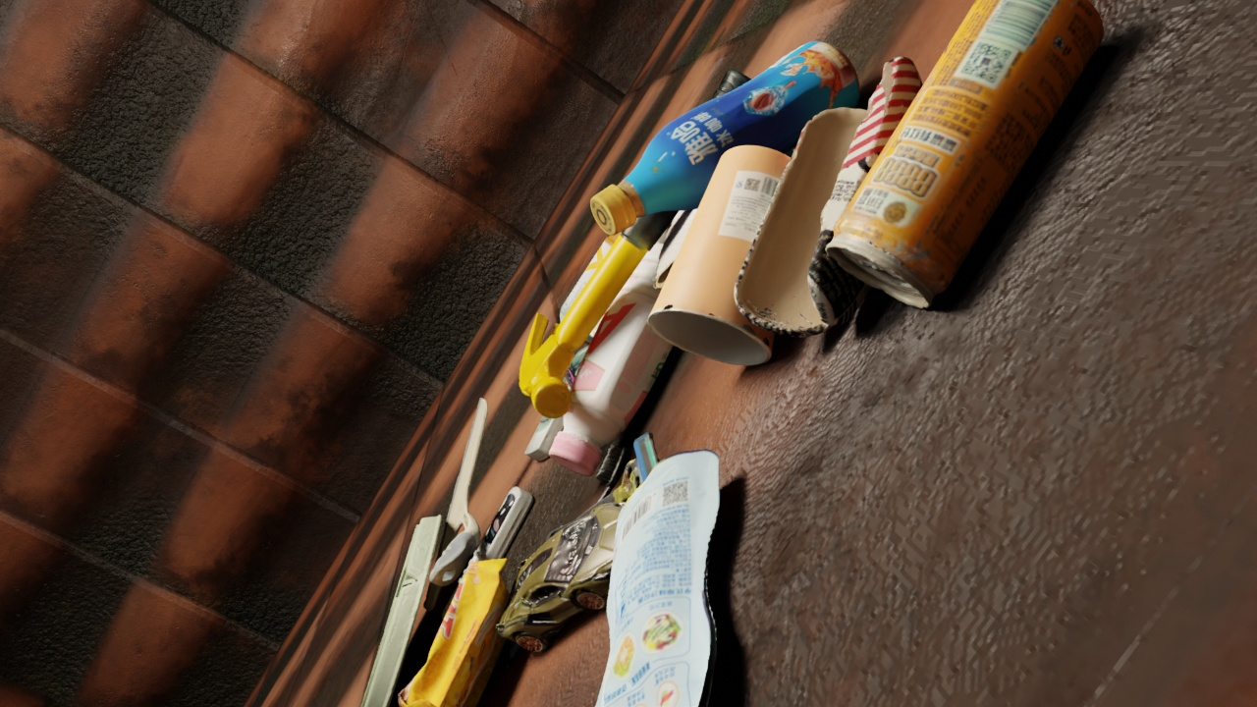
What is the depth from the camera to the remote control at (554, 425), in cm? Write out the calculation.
Opposite edges: (586, 343), (533, 460)
Actual span across the line of sight ≈ 14.0 cm
Apparent span = √((586 - 533)² + (460 - 343)²) = 128 px
Focal length ≈ 900 px
Depth = focal length × actual span / apparent span = 900 × 14.0 / 128 = 98.4 cm
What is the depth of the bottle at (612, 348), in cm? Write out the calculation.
Opposite edges: (662, 245), (554, 461)
Actual span across the line of sight ≈ 19.8 cm
Apparent span = √((662 - 554)² + (461 - 245)²) = 241 px
Depth = focal length × actual span / apparent span = 900 × 19.8 / 241 = 73.9 cm
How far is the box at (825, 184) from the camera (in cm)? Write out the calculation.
Opposite edges: (897, 57), (779, 334)
Actual span across the line of sight ≈ 16.8 cm
Apparent span = √((897 - 779)² + (334 - 57)²) = 301 px
Depth = focal length × actual span / apparent span = 900 × 16.8 / 301 = 50.2 cm
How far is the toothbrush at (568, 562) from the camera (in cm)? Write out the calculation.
Opposite edges: (633, 459), (497, 633)
Actual span across the line of sight ≈ 16.9 cm
Apparent span = √((633 - 497)² + (633 - 459)²) = 221 px
Depth = focal length × actual span / apparent span = 900 × 16.9 / 221 = 68.8 cm
